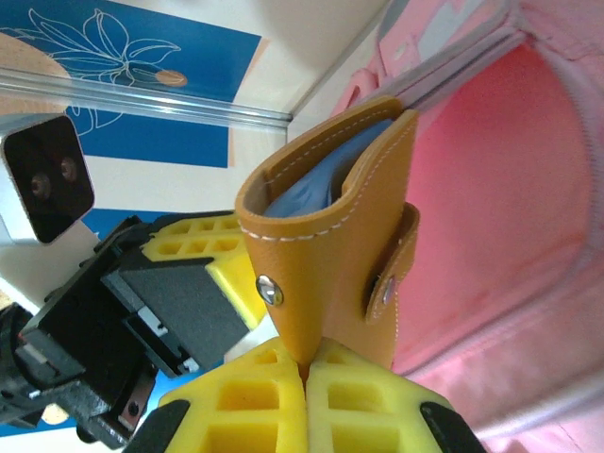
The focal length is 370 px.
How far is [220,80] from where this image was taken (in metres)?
0.732

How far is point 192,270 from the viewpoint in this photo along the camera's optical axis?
137mm

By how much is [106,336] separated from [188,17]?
55.2 cm

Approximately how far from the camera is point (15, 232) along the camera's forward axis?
13.4 centimetres

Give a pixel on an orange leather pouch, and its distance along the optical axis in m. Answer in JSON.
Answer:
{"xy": [331, 236], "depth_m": 0.067}

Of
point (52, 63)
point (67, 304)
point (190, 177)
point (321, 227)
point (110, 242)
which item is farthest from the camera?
point (190, 177)

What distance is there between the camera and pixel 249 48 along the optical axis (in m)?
0.627

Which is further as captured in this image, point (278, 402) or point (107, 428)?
point (107, 428)

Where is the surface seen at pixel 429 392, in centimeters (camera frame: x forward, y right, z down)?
(6.7, 2.3, 3.0)

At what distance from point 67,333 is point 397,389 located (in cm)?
11.9

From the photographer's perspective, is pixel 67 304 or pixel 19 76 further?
pixel 19 76

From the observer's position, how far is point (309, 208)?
7.6 cm

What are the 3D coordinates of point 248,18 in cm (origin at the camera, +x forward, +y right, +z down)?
(55.4, -7.7, -31.3)

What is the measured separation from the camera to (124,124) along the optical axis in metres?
0.776

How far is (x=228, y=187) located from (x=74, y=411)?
0.724 metres

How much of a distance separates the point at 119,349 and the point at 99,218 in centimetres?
67.8

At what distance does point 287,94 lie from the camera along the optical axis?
777 millimetres

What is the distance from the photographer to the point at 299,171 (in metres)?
0.087
